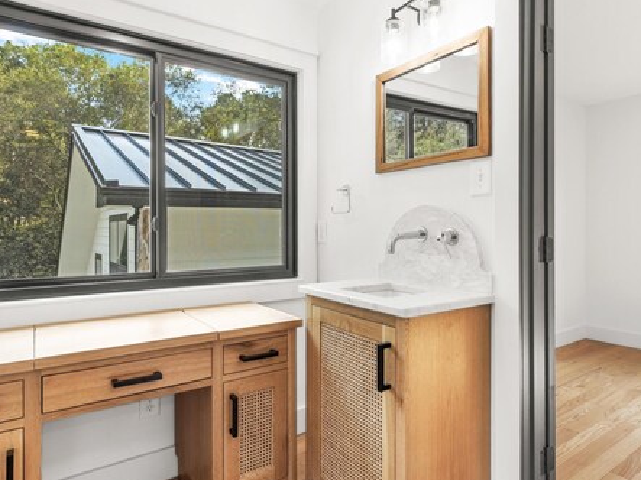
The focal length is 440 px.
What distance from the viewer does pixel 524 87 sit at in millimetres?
1529

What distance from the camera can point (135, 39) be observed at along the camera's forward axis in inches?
86.5

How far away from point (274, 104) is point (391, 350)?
5.86 ft

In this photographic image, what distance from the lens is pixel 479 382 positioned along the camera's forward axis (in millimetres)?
1629

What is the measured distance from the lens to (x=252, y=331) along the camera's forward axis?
1.87 metres

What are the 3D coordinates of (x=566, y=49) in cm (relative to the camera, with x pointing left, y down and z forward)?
(-190, -147, 327)

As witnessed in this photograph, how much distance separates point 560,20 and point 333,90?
5.43ft

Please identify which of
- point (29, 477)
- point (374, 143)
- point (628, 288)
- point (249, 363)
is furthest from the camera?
point (628, 288)

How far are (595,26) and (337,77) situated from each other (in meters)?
1.85

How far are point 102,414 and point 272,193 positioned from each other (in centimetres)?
145

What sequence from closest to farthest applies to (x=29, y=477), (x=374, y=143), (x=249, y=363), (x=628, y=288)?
(x=29, y=477)
(x=249, y=363)
(x=374, y=143)
(x=628, y=288)

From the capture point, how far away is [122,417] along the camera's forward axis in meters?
2.12

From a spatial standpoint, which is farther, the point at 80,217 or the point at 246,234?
the point at 246,234

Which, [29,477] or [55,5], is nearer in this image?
[29,477]

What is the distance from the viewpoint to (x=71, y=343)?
1.66m

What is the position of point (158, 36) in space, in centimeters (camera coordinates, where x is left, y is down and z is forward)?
(82, -103, 222)

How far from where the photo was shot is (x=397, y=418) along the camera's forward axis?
147 centimetres

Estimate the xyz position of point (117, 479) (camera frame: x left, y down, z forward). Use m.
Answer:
(0.95, 1.12, 2.10)

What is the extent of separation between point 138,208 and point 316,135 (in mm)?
1122

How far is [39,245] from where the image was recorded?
6.66 ft

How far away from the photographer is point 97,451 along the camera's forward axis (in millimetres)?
2057

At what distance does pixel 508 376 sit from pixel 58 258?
2.02 metres
